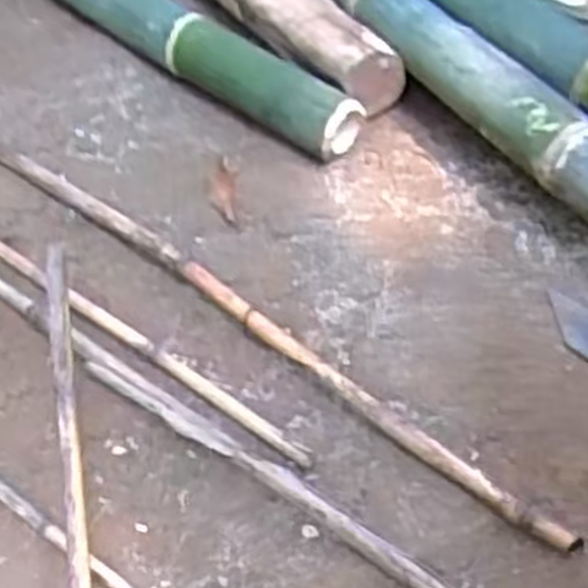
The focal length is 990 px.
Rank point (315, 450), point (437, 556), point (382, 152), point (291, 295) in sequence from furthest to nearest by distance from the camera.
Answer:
1. point (382, 152)
2. point (291, 295)
3. point (315, 450)
4. point (437, 556)

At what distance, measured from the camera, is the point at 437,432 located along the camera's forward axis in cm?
76.3

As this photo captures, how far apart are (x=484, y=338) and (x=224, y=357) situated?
0.218m

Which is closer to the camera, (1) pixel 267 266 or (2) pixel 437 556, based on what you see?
(2) pixel 437 556

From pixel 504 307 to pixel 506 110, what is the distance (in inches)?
6.99

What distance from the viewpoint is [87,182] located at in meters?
0.944

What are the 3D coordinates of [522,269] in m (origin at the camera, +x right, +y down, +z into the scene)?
(0.203, -0.022, 0.881)

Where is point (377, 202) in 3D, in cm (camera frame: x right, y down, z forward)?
(7.9, -8.5, 93.1)

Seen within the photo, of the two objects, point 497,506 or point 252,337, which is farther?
point 252,337

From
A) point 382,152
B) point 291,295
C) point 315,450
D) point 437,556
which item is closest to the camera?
point 437,556

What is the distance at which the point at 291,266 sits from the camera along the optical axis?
0.872 m

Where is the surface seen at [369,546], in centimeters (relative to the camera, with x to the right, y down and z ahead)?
(5.2, 17.4, 67.5)

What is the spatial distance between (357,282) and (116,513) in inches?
11.34

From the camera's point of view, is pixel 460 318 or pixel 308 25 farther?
pixel 308 25

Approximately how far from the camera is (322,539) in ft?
2.342

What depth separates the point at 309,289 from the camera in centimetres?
86.1

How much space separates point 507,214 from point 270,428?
12.62 inches

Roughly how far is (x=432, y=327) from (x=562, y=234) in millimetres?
180

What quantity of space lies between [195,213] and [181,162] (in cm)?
8.4

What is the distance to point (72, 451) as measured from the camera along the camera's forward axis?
1.948 feet

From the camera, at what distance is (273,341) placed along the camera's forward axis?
2.642ft

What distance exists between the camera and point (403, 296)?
86.2cm

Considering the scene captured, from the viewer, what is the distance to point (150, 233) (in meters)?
0.872
